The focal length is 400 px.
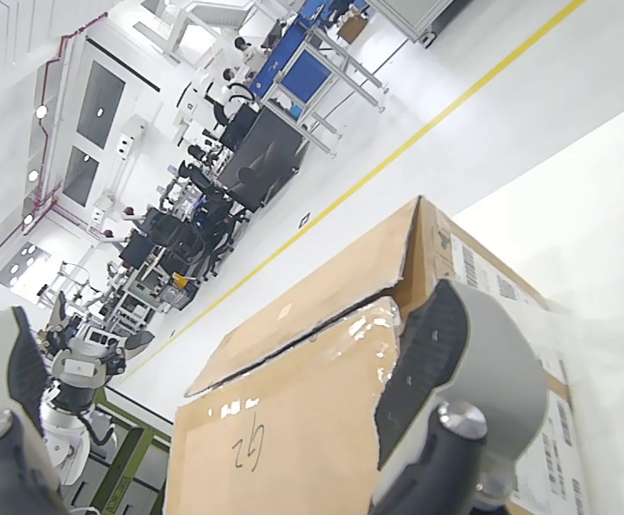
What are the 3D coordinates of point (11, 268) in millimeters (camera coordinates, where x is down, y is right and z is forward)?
(135, -4278, 4889)

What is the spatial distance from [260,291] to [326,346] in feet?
9.725

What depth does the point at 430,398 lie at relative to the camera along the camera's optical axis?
83mm

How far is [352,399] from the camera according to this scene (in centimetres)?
23.9

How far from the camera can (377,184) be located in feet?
8.909

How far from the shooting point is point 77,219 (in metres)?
5.310

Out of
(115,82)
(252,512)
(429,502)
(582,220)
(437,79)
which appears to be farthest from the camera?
(115,82)

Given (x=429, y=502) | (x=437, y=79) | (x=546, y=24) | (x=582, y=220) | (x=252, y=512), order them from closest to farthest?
(x=429, y=502) → (x=252, y=512) → (x=582, y=220) → (x=546, y=24) → (x=437, y=79)

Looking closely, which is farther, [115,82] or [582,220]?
[115,82]

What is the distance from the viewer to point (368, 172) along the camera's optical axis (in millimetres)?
2934

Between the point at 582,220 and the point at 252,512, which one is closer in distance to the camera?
the point at 252,512

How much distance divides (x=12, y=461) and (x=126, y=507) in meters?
2.152

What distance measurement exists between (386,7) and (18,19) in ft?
10.873

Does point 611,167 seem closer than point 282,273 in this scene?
Yes

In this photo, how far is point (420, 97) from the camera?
118.19 inches

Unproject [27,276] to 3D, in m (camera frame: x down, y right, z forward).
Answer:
(0.245, -4.042, 4.921)

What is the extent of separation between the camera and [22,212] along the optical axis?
5065mm

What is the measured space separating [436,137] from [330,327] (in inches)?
94.97

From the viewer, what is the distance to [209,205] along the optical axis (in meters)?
4.778

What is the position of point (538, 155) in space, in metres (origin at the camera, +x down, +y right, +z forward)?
(-0.386, 0.853, 1.721)

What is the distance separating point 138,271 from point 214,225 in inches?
47.61

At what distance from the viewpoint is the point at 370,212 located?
2.559 metres

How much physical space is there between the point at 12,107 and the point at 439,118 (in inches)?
186.57
